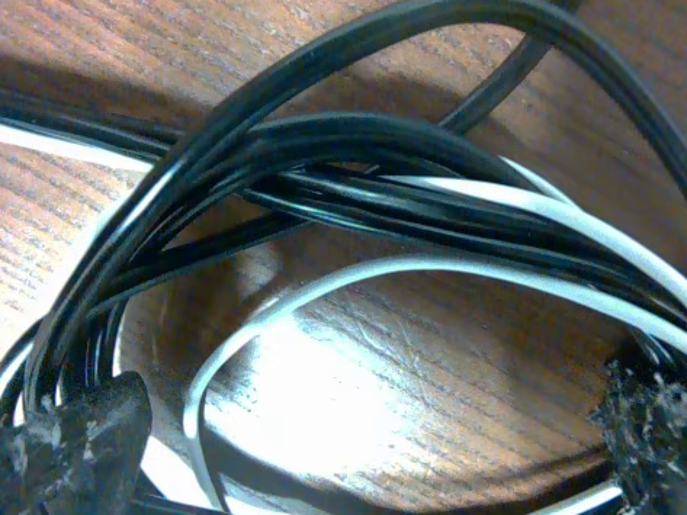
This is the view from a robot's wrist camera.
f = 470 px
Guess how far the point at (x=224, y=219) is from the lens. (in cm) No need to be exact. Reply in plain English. The depth of the point at (x=224, y=219) is 9 cm.
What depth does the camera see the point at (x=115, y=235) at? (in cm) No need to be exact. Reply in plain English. Judging by eye, the point at (x=115, y=235) is 8 cm from the camera.
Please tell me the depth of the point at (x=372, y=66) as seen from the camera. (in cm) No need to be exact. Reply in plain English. The camera sees the point at (x=372, y=66) at a depth of 8 cm.
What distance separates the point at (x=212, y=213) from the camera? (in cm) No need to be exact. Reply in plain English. The point at (x=212, y=213) has a depth from the camera of 9 cm.
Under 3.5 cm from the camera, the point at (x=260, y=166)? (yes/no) No
